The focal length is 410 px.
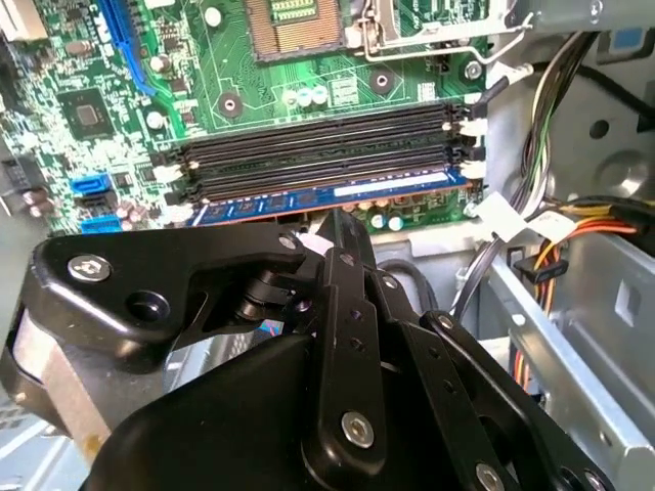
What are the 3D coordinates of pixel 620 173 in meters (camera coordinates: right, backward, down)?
(0.167, -0.228, -0.041)

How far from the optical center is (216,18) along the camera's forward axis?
0.588 ft

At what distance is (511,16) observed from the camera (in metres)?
0.160

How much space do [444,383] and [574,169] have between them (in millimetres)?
195

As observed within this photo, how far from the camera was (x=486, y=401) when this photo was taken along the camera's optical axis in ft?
0.322

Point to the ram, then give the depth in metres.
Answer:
(338, 195), 0.192 metres

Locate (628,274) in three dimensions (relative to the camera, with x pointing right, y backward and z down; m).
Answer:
(0.138, -0.183, 0.014)

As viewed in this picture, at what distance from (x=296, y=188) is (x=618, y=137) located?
177mm

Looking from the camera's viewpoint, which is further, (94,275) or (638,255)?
(638,255)

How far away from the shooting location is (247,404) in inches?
2.59

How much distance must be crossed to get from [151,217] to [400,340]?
0.176 meters

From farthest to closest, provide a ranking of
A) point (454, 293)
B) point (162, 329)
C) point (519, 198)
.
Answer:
point (454, 293), point (519, 198), point (162, 329)

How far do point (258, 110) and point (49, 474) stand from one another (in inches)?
6.75

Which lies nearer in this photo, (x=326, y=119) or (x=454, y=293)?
(x=326, y=119)

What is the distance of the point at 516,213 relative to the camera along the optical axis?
191 mm

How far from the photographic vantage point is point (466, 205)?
0.735 feet

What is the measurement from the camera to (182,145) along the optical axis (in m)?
0.198

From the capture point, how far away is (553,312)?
0.846ft
